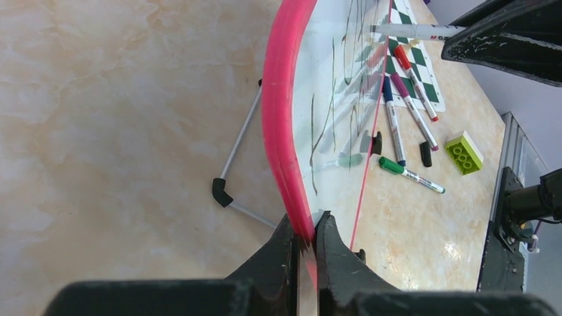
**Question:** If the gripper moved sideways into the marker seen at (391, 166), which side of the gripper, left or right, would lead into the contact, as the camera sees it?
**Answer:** right

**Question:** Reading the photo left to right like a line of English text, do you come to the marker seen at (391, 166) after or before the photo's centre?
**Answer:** after

